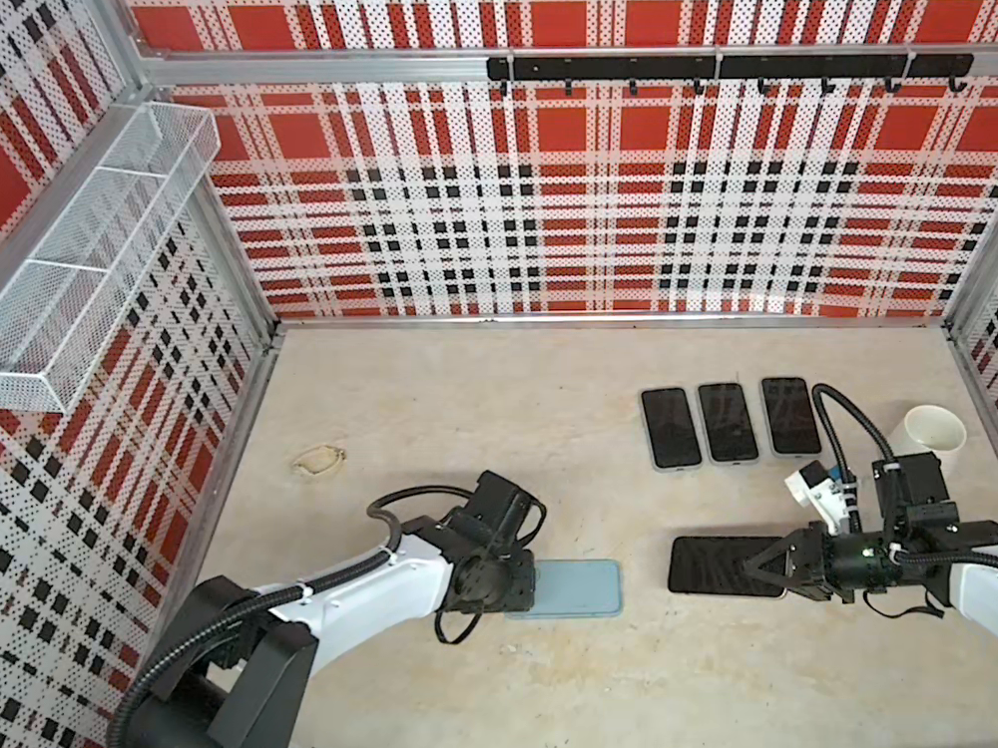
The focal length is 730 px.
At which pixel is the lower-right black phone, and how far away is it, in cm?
(727, 413), 117.6 cm
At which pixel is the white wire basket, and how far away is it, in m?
(41, 329), 0.708 m
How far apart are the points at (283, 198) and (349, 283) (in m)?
0.188
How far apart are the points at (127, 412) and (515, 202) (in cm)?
59.5
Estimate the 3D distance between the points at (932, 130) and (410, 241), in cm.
78.2
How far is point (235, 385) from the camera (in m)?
1.200
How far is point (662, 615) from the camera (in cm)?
91.3
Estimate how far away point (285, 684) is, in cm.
44.5
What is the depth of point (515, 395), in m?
1.131
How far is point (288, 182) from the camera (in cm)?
106.2
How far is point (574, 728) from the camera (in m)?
0.834
